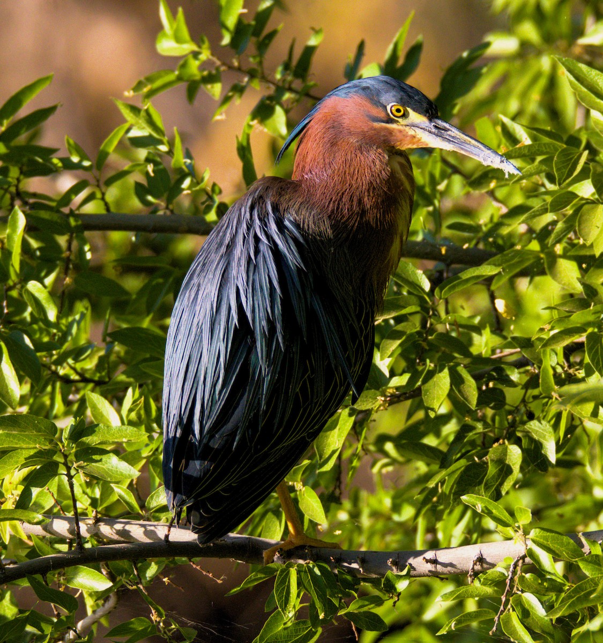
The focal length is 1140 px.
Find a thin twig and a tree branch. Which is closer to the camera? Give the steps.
Thin twig: pixel (253, 552), depth: about 59.3 cm
Tree branch: pixel (204, 227), depth: about 70.3 cm
Depths: 59.3 < 70.3
Answer: thin twig
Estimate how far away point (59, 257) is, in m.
0.700
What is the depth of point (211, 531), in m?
0.560
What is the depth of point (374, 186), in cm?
61.9
